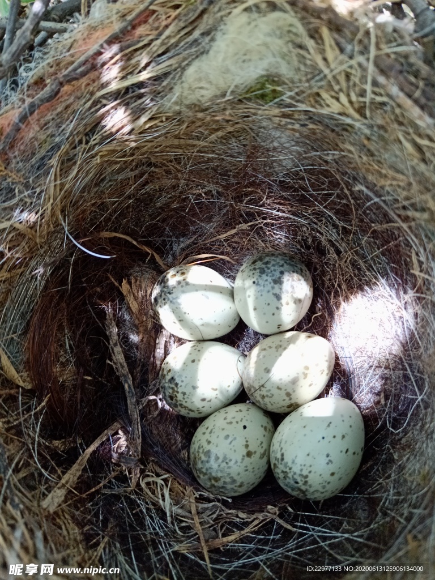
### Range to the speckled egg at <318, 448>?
120 mm.

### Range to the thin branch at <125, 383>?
146 mm.

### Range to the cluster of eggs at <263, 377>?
131 mm.

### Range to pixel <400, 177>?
116 mm.

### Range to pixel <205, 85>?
122 mm.

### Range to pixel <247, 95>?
123 mm.

